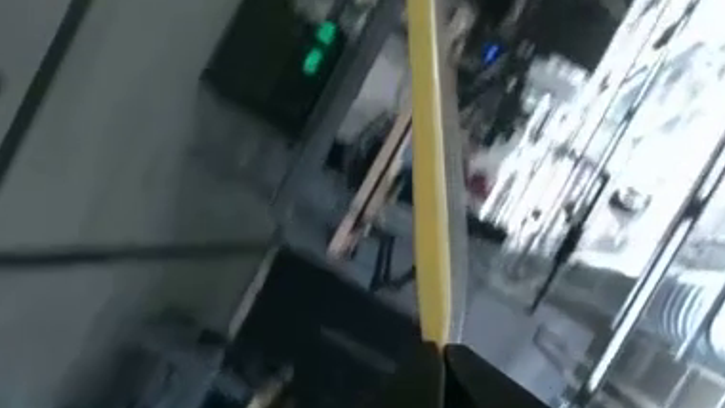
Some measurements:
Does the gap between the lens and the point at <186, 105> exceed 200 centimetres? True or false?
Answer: True
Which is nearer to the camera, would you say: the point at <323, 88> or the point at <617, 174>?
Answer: The point at <323, 88>
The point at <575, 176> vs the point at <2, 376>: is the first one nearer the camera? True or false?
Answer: False
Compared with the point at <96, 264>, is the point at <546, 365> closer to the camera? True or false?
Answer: False
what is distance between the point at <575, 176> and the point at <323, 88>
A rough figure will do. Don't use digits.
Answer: One hundred eighty-eight centimetres
